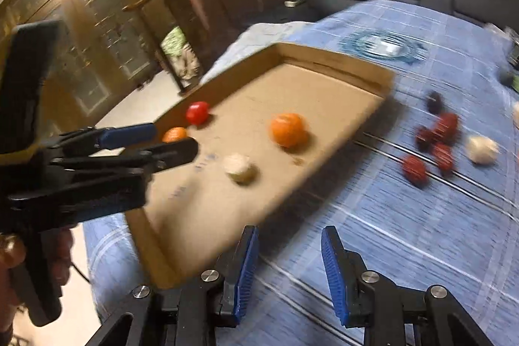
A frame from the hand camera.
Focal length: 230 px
[request] I need the width of the beige round chunk @ (239, 167).
[a] 2.4 cm
[b] 1.3 cm
[c] 4.5 cm
[d] 0.7 cm
[reply] [a] 2.4 cm
